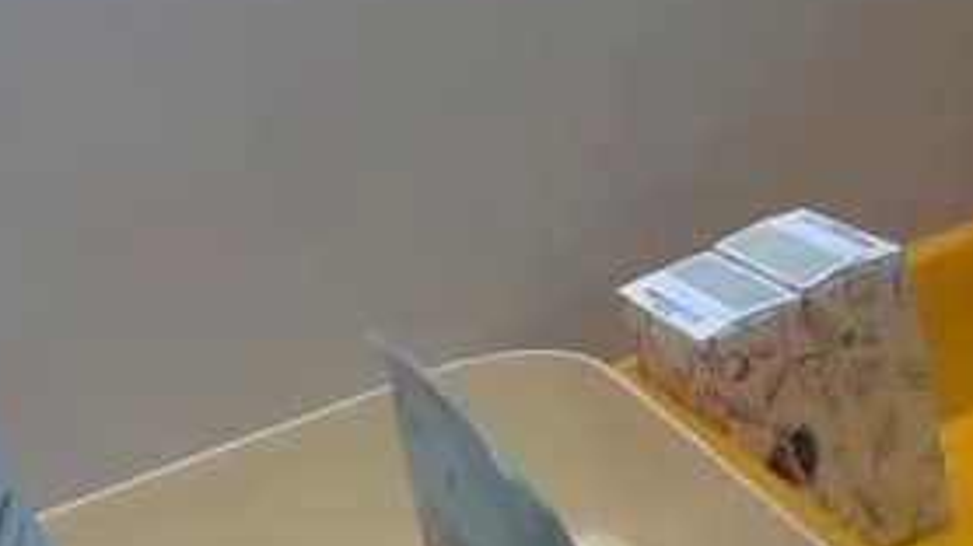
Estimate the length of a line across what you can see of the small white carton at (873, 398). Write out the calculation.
Real span ≈ 11.2 cm
Edges: (794, 211), (929, 530)
Span in the image = √((929 - 794)² + (530 - 211)²) = 346 px
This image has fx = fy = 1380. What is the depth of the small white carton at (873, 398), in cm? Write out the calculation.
Distance = focal length · real span / span in the image = 1380 · 11.2 / 346 = 44.7 cm
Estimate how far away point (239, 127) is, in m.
0.44
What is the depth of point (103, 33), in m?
0.42
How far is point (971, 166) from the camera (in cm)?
53.0
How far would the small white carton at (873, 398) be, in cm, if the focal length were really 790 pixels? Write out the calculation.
Distance = focal length · real span / span in the image = 790 · 11.2 / 346 = 25.6 cm
